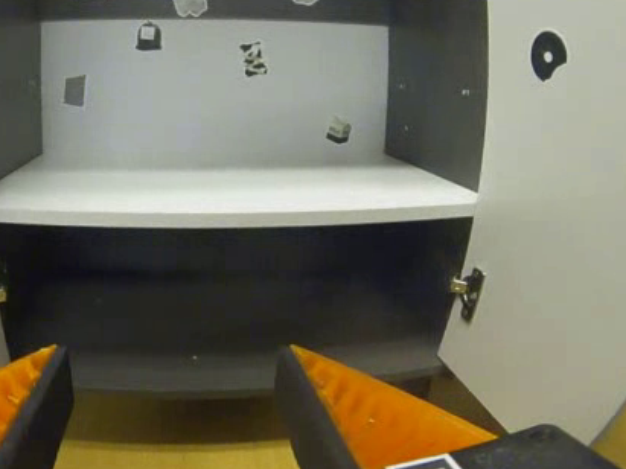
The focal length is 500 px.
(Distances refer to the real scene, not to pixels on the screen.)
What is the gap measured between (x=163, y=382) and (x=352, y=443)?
373 millimetres

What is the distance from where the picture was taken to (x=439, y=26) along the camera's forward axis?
0.514 meters

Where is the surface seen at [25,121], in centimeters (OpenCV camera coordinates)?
(-33.5, -14.5, 48.3)

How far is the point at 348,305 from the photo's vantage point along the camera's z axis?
1.987 ft

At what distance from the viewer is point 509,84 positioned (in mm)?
387

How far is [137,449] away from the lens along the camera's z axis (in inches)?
18.86

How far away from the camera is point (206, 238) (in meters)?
0.640

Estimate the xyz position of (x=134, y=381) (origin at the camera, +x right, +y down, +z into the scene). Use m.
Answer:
(-0.158, 0.167, 0.429)

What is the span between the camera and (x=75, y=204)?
0.366m

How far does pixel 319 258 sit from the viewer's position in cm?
69.4

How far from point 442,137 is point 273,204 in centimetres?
24.8

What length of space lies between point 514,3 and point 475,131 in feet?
0.510

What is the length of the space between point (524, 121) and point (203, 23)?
430 mm

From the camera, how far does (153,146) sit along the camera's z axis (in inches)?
24.22

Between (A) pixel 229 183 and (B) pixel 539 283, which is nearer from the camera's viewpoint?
(B) pixel 539 283

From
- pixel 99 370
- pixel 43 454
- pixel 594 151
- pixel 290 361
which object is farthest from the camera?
pixel 99 370

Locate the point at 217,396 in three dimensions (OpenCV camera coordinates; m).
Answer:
(-0.081, 0.179, 0.441)

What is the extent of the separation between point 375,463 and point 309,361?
0.177ft

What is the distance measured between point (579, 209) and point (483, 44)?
0.221 meters

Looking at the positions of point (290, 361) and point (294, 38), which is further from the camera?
point (294, 38)

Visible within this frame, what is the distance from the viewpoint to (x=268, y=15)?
59.0 centimetres

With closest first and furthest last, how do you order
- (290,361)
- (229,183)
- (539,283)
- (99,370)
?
(290,361), (539,283), (99,370), (229,183)

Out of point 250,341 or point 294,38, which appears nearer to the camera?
point 250,341
